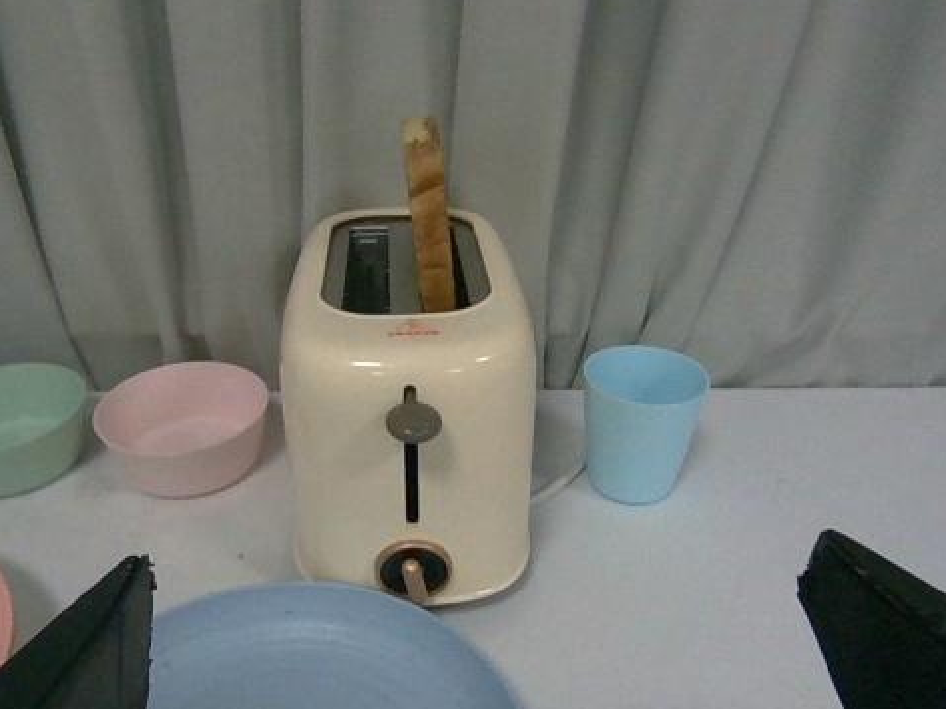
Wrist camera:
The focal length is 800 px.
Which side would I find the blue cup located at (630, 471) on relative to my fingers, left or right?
right

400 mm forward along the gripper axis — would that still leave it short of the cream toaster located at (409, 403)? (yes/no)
no

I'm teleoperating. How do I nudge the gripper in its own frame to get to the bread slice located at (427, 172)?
right by 14 mm, down by 39 mm, forward by 325 mm

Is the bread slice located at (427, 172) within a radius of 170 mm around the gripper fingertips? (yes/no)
no

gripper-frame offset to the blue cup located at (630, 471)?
right by 146 mm, down by 226 mm, forward by 325 mm

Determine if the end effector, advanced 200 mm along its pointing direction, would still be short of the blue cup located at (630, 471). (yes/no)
yes

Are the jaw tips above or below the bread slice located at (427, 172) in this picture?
below

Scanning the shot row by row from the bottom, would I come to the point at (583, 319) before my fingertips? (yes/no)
no

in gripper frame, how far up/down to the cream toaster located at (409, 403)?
down by 113 mm

